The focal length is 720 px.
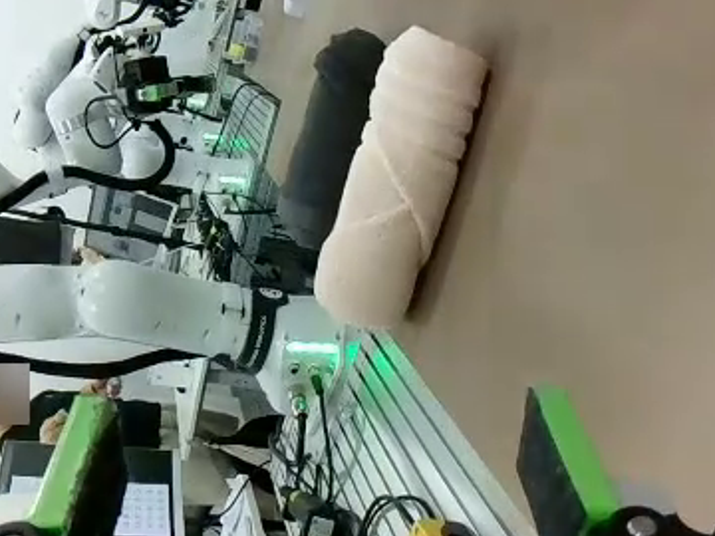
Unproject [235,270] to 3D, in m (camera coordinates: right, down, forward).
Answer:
(-0.376, 0.011, 2.196)

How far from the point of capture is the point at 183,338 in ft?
3.259

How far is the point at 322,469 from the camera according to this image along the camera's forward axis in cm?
104.7

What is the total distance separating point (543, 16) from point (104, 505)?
425 mm

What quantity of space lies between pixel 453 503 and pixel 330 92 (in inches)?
16.87

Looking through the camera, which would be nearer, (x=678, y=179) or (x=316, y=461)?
(x=678, y=179)

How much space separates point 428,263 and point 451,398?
11.7 centimetres

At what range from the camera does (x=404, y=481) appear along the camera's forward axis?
820 millimetres

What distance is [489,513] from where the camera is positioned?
0.651 metres

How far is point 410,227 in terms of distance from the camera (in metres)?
0.507

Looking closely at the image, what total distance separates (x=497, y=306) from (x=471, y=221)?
0.250 ft

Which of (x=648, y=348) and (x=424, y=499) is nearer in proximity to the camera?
(x=648, y=348)

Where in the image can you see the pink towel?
(408, 173)

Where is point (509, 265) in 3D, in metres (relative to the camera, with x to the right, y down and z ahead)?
(0.094, -0.001, 0.441)

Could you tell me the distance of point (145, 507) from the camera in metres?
1.280

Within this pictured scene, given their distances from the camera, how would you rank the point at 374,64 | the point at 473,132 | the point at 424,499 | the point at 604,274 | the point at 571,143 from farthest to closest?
1. the point at 424,499
2. the point at 374,64
3. the point at 473,132
4. the point at 571,143
5. the point at 604,274

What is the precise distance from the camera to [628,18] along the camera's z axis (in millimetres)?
364

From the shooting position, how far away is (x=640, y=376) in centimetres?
31.5
